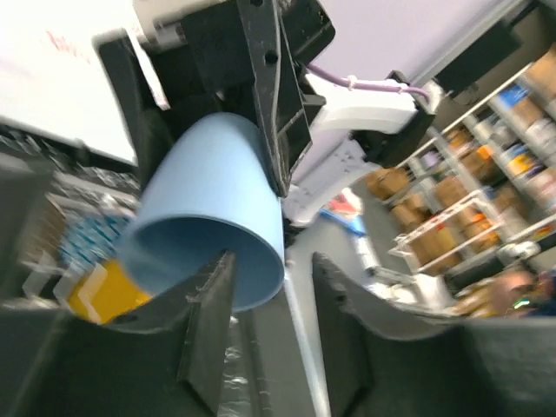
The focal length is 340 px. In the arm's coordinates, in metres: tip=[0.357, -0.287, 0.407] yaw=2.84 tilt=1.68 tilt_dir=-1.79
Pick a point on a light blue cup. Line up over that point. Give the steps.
Light blue cup: pixel (209, 201)
Spot straight below the gripper: (274, 255)
Gap right in the picture: about -0.035 m
Gap up in the picture: about 0.008 m
Picture right, in the arm's axes = (cos(yaw), sin(yaw)) = (cos(2.84), sin(2.84)) = (-0.955, 0.297)
Picture up, in the arm's axes = (-sin(yaw), cos(yaw)) = (-0.297, -0.955)
Move = gap right * picture right + gap up * picture up = -0.035 * (-0.955, 0.297) + 0.008 * (-0.297, -0.955) = (0.031, -0.018) m
Target = tip + move = (0.357, -0.287) + (0.031, -0.018) = (0.388, -0.305) m
Distance to move = sqrt(0.031^2 + (-0.018)^2) = 0.036 m
Lined up already (within 0.02 m)? 0.036 >= 0.02, so no
